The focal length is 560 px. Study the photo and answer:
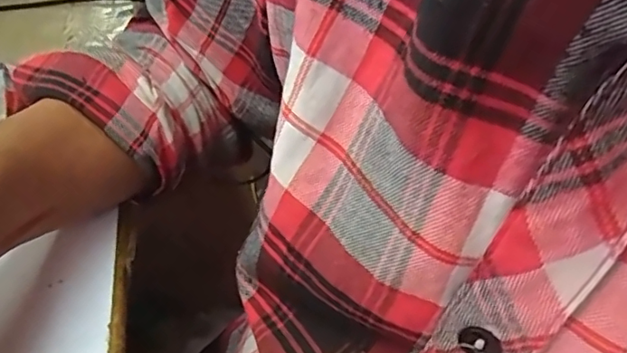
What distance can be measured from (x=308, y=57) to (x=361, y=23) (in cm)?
2.1

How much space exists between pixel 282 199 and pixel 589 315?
103 millimetres

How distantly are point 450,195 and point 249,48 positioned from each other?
0.573 ft

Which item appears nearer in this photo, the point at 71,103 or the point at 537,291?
the point at 537,291

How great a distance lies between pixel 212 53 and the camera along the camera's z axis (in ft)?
1.052

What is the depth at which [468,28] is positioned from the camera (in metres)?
0.146

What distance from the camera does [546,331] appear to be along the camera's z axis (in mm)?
164

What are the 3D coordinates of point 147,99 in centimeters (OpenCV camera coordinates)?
(-8.5, -4.0, 27.7)

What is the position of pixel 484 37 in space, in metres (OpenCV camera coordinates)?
(0.040, -0.033, 0.145)

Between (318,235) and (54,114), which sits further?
(54,114)

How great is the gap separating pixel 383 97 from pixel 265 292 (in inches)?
4.37

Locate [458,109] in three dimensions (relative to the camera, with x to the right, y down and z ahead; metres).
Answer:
(0.036, -0.017, 0.154)

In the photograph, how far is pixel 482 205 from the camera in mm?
162

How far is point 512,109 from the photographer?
0.498 ft

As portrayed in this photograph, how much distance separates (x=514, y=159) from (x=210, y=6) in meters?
0.201

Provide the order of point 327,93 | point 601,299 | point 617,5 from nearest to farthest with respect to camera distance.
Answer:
point 617,5 → point 601,299 → point 327,93

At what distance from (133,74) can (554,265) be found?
210 millimetres

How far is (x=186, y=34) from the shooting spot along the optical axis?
0.312 meters

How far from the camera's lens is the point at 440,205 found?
6.45 inches

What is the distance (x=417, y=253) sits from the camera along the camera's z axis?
0.568ft

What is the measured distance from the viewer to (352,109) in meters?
0.198

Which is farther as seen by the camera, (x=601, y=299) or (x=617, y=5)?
(x=601, y=299)

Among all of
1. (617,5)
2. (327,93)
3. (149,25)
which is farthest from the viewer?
(149,25)
